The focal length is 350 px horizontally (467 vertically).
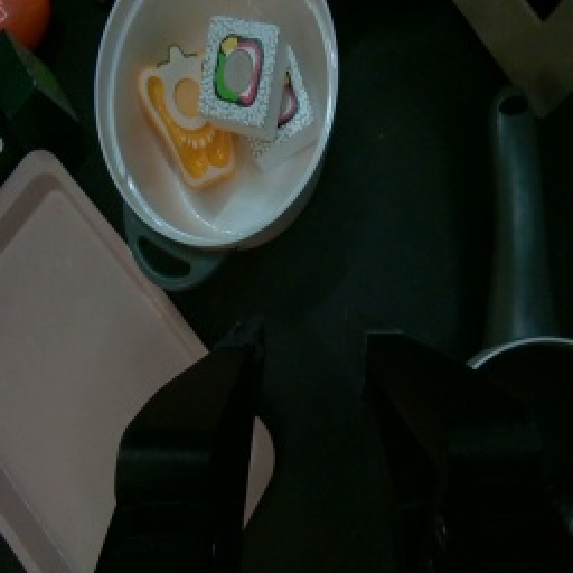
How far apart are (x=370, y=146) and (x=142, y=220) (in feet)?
0.41

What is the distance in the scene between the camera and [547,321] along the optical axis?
0.16m

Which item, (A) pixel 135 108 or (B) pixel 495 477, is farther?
(A) pixel 135 108

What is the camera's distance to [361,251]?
196 mm

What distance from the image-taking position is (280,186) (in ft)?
0.62

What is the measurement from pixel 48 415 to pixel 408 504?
0.21 m

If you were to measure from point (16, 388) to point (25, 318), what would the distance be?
33 millimetres

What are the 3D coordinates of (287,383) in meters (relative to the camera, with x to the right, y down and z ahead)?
(0.000, 0.041, 0.196)

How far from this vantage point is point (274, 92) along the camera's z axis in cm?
17.2

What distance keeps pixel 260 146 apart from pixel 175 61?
55 mm

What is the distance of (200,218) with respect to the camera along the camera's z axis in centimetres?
19.2

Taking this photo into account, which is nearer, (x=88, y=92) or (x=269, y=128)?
(x=269, y=128)

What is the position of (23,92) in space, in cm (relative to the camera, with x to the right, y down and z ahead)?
(-14.6, -7.9, 19.2)

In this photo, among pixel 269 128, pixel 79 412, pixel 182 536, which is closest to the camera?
pixel 182 536

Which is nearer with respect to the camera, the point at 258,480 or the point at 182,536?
the point at 182,536

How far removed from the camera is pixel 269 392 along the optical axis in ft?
0.65

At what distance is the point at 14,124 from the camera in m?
0.20

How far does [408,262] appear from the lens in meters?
0.19

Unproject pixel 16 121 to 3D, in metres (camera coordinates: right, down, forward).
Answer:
(-0.154, -0.069, 0.197)

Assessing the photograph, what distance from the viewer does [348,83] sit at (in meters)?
0.20

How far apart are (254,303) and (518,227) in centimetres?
13.8

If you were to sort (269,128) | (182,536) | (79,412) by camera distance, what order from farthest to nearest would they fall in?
1. (79,412)
2. (269,128)
3. (182,536)

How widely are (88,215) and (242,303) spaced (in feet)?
0.35
